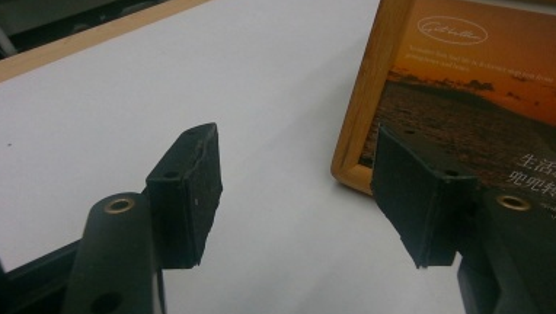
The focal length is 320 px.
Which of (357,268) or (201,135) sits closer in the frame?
(201,135)

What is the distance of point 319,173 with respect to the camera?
0.202 m

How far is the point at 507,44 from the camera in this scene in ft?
0.440

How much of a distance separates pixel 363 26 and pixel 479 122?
23.9 cm

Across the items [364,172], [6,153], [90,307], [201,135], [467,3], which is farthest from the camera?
[6,153]

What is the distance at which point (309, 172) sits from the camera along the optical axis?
203 millimetres

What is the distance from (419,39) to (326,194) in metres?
0.096

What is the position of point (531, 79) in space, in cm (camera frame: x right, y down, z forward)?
(10.9, -3.3, 13.5)

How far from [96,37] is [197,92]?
8.11 inches

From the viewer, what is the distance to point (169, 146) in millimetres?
222

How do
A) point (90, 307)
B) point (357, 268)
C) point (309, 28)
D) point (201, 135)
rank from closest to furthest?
point (90, 307) → point (201, 135) → point (357, 268) → point (309, 28)

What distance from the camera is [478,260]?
6.9 cm

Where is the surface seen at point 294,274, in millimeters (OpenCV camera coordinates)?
(8, 58, 156)

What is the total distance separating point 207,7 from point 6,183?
29.6 cm

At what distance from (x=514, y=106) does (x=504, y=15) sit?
40 millimetres

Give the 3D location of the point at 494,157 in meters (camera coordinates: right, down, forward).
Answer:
(0.104, 0.000, 0.151)

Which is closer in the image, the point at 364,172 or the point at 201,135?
the point at 201,135

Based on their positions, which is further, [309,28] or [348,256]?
[309,28]

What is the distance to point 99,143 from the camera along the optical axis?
8.86 inches

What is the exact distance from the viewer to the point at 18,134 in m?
0.234

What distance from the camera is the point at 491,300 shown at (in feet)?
0.209

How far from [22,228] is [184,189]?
16.1cm

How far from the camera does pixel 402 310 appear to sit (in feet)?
0.468
